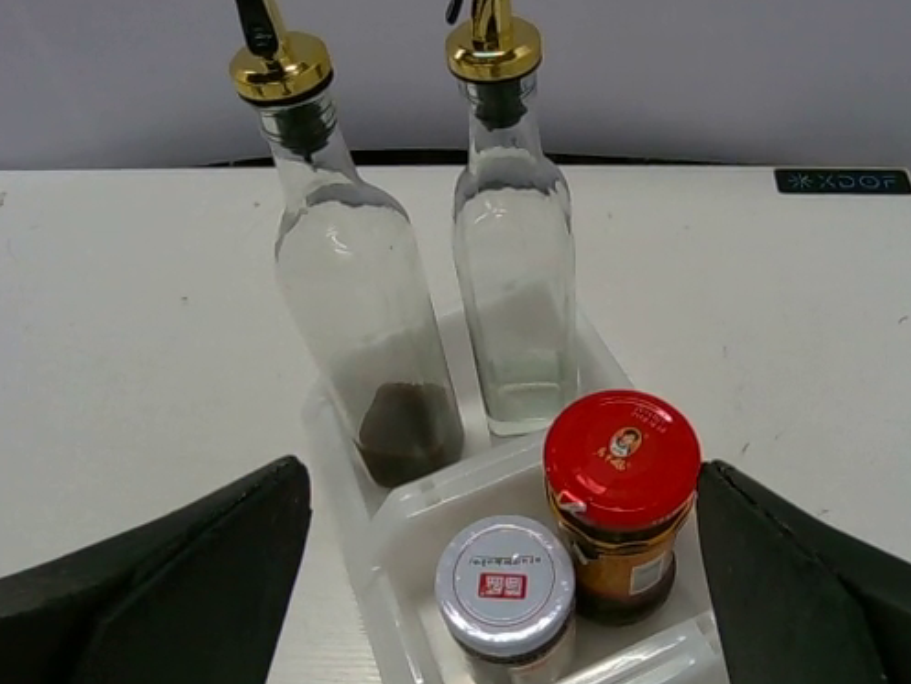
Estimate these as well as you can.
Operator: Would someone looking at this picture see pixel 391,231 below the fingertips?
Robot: no
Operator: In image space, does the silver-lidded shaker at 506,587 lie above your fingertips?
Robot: no
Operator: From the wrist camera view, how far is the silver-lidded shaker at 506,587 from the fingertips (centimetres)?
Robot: 17.2
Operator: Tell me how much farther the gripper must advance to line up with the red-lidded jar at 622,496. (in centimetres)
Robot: 6.9
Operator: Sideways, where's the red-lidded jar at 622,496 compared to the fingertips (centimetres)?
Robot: 4.2 right
